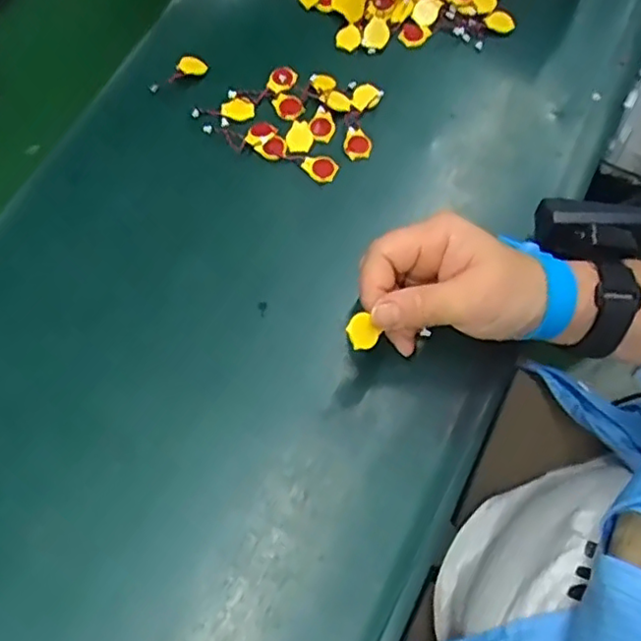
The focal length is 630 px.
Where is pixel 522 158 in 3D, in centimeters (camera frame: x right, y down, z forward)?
(14.9, -11.9, 46.5)

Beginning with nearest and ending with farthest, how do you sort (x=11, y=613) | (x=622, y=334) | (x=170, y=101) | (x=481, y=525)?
(x=11, y=613) < (x=622, y=334) < (x=170, y=101) < (x=481, y=525)

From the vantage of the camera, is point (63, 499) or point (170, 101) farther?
point (170, 101)

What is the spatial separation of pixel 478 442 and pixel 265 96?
30.3 centimetres

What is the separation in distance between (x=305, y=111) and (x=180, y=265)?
0.154 meters

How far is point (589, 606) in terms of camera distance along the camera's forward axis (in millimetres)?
311

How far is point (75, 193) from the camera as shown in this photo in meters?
0.451

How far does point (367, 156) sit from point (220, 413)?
0.216 m

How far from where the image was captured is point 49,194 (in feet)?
1.481

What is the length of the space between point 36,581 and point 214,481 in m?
0.107

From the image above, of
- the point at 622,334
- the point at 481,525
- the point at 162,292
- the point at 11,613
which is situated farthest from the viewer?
the point at 481,525

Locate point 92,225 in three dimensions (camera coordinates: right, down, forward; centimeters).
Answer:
(-15.8, -6.6, 43.9)

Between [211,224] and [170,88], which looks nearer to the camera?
[211,224]

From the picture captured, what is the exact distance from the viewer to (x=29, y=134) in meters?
0.510

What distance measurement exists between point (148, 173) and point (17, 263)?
0.362 ft

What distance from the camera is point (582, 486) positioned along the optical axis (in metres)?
0.457

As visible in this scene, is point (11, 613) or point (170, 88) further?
point (170, 88)

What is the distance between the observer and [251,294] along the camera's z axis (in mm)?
422

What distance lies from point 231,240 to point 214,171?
0.057 metres

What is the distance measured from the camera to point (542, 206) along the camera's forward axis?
410mm

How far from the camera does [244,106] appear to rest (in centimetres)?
48.1

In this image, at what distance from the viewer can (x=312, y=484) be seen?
1.229ft

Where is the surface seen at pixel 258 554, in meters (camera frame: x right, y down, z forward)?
(-0.036, 0.133, 0.360)
